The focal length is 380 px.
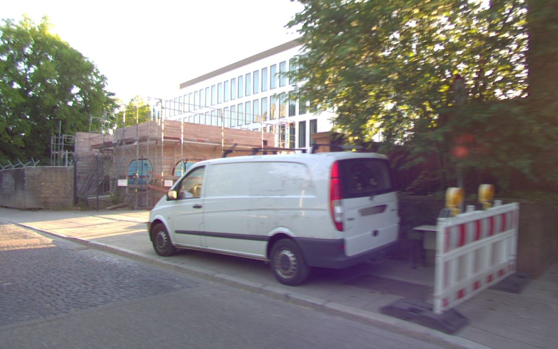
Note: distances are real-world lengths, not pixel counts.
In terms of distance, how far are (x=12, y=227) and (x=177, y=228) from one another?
34.1 feet

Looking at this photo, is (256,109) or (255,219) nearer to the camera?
(255,219)

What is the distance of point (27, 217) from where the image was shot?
17.9 meters

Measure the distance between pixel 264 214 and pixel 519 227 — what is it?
355 cm

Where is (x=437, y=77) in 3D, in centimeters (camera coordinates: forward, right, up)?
(509, 216, 128)

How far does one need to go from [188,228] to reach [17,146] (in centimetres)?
4229

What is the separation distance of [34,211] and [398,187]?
20.5 meters

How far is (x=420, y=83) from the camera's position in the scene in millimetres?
5652

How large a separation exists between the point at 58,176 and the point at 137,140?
4.17 m

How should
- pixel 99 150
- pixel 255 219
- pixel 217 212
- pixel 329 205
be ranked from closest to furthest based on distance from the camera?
pixel 329 205, pixel 255 219, pixel 217 212, pixel 99 150

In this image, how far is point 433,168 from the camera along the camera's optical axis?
961 cm

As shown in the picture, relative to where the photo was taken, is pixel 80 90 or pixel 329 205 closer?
pixel 329 205

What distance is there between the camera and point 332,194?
471cm

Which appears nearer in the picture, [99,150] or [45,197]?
[45,197]

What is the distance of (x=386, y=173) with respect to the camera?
6.00 m

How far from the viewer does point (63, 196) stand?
20350mm

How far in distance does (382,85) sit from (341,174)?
1.41 metres

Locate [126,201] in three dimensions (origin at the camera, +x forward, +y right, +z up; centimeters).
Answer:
(2105, -805, -141)

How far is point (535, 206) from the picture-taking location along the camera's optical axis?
5.35m

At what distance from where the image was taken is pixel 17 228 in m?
14.1

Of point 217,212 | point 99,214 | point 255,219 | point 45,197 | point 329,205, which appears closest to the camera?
point 329,205

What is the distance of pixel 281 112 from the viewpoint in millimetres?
48374

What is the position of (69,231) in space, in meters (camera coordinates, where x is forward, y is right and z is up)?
(13.05, -6.79, -1.79)
